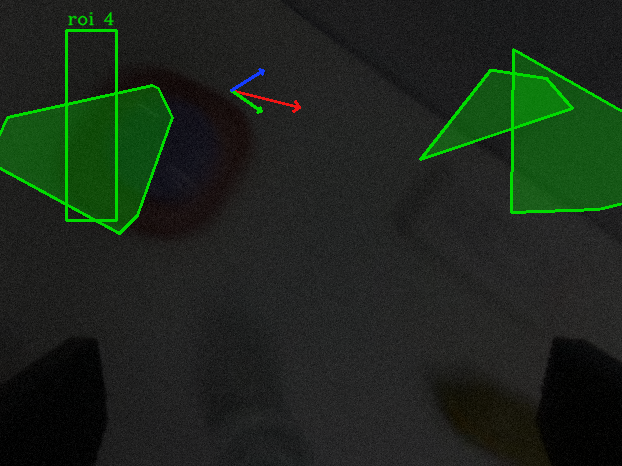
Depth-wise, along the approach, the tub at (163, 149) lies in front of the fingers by 35 cm.
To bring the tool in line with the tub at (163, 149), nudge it left.
